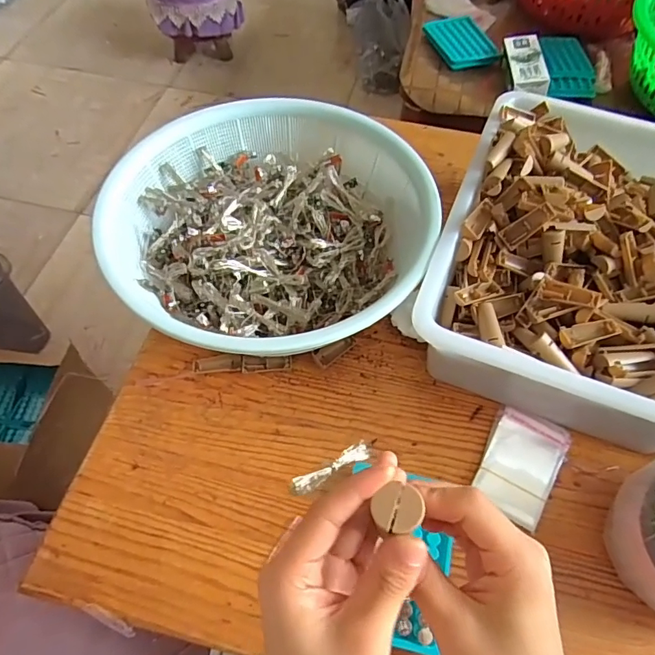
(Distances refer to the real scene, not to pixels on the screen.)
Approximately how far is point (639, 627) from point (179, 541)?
0.39m

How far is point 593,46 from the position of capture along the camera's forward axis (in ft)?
2.76

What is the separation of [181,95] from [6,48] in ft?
2.07

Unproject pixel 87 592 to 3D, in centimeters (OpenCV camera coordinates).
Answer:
(-19.9, 22.1, 39.8)

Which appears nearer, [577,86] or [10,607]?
[10,607]

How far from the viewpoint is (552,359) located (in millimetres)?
404

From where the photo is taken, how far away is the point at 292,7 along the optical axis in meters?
1.85

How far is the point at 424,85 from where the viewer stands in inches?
31.24

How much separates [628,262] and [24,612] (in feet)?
2.20

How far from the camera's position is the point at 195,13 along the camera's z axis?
145.8cm

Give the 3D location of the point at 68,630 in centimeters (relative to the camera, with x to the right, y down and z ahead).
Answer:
(-25.2, 29.6, 46.7)

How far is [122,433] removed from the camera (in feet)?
1.53

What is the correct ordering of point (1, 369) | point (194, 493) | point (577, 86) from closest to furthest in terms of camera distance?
point (194, 493) → point (577, 86) → point (1, 369)

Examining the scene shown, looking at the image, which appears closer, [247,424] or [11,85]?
[247,424]

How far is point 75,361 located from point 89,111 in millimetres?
989

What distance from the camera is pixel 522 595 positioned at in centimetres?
19.9

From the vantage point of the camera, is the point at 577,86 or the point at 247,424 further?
the point at 577,86

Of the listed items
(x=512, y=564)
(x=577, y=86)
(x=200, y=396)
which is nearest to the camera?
(x=512, y=564)

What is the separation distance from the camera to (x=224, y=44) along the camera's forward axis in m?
1.62

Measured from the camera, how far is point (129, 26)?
168.0cm

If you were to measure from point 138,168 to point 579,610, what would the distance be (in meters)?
0.58

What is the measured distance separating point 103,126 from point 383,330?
4.487 feet

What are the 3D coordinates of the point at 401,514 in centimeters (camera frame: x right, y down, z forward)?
(3.2, 8.0, 20.2)
